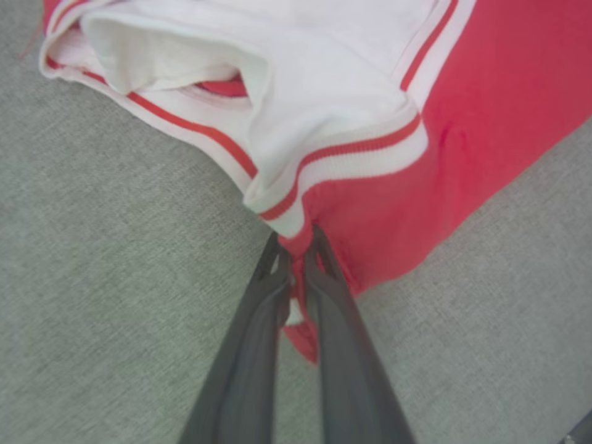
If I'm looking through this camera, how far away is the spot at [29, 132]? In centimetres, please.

12.0 centimetres

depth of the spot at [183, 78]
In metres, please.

0.113 metres

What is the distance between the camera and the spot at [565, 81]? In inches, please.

4.9 inches

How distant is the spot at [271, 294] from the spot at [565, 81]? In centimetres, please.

16.1 centimetres

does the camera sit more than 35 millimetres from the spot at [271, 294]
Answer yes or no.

yes

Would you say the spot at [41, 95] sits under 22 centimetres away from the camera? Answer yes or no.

yes

